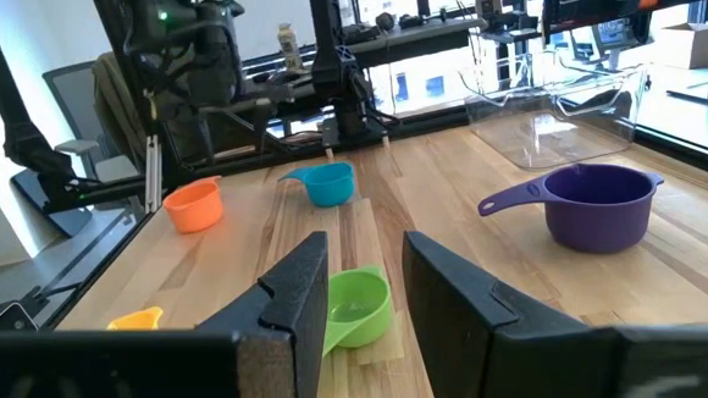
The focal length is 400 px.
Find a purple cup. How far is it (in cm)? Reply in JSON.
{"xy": [586, 225], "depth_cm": 34.1}
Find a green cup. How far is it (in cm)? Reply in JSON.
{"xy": [358, 292], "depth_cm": 34.7}
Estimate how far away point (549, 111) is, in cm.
51.4
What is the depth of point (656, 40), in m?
3.335
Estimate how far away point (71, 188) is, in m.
0.790
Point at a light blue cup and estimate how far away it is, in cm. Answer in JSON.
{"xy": [328, 178], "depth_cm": 59.1}
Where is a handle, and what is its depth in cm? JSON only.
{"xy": [529, 192], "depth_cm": 36.9}
